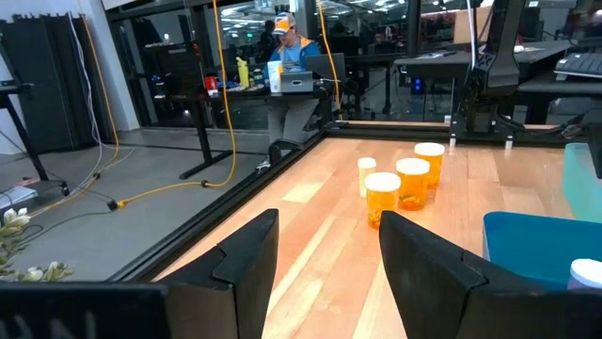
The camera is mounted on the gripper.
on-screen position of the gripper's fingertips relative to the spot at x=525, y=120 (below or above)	Below.
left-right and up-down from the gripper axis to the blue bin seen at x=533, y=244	21 centimeters right, 11 centimeters down.
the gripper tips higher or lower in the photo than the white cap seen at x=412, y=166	Lower.
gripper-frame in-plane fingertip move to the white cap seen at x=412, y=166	14 centimeters right, 8 centimeters down.
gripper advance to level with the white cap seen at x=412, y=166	31 centimeters.
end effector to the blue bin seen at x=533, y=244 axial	16 centimeters.
